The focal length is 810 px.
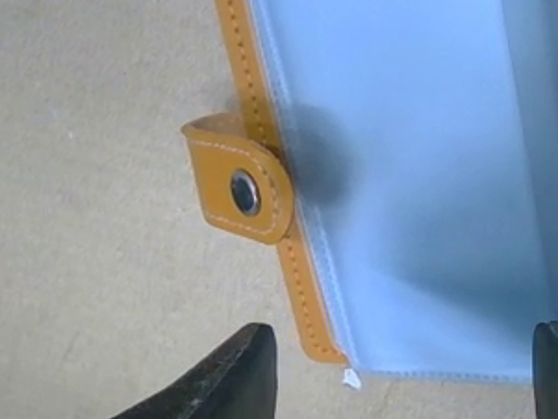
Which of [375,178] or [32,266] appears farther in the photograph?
[32,266]

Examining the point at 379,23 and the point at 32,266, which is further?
the point at 32,266

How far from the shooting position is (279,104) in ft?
0.567

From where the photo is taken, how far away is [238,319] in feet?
0.702

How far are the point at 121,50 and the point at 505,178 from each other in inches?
3.93

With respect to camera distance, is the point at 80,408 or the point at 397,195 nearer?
the point at 397,195

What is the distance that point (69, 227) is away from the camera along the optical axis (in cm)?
23.3

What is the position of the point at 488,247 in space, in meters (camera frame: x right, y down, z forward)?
(0.042, 0.008, 0.156)

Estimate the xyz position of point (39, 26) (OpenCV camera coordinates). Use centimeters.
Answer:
(-5.7, -4.4, 21.2)

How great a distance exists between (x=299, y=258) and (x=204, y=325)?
1.89 inches

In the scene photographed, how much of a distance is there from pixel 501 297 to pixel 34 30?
0.436 feet

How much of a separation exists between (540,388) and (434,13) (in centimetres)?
7.0

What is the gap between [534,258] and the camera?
15.1 centimetres

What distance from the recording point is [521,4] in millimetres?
137

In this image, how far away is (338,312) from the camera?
183 mm

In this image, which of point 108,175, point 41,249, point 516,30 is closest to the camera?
point 516,30

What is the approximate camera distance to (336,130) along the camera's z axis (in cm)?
16.7

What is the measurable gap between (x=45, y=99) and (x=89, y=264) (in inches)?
1.82

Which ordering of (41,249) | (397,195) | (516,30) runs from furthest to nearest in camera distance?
(41,249)
(397,195)
(516,30)

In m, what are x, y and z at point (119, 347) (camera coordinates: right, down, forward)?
(-0.045, 0.040, 0.241)

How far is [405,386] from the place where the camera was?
0.195 meters

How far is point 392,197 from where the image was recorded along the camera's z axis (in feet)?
0.538

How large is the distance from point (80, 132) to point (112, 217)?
0.023 m
